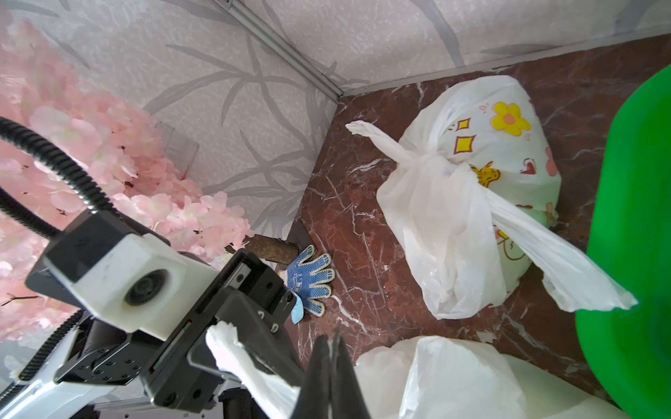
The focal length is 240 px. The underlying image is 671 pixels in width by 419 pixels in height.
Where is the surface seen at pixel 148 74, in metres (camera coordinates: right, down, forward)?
(-0.399, -0.284, 0.524)

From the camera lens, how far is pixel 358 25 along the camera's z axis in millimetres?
471

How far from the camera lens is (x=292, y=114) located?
2.360ft

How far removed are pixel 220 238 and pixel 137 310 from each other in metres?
0.241

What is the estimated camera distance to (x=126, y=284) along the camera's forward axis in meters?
0.104

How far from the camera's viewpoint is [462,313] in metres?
0.281

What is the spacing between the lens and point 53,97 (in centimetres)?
26.8

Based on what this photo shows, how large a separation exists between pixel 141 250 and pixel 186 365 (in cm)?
8.2

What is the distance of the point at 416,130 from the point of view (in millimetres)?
328

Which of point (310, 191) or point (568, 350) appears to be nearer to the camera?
point (568, 350)

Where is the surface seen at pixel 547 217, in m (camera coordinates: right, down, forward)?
(0.240, 0.006, 0.256)

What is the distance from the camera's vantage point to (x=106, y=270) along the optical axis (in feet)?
0.326

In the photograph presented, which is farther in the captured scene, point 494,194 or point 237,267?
point 494,194

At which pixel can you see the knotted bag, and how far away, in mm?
(483, 152), 246 mm

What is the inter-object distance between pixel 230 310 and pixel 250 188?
1.960 ft

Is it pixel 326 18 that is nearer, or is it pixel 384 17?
pixel 384 17

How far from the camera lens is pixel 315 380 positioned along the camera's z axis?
2.73 inches

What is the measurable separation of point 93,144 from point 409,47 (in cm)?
51.9
